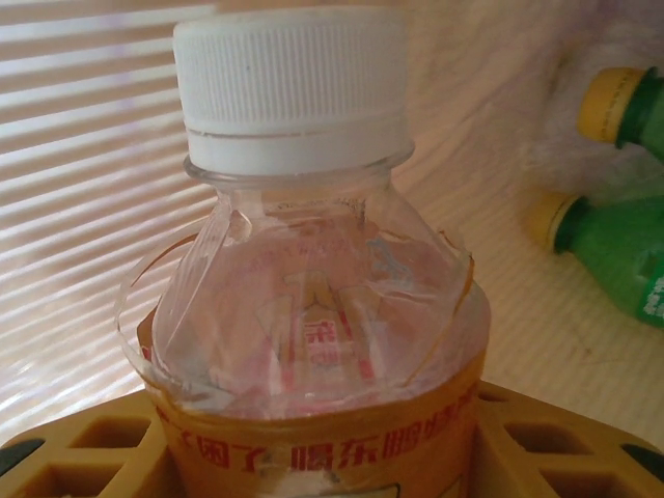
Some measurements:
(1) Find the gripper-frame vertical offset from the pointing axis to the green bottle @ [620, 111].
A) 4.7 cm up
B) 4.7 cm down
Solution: A
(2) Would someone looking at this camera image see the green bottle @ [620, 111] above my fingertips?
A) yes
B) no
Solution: A
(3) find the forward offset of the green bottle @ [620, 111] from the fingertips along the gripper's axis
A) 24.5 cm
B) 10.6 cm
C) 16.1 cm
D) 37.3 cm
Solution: B
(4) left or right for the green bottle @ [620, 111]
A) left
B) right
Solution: B
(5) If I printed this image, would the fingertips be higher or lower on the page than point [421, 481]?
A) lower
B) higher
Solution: B
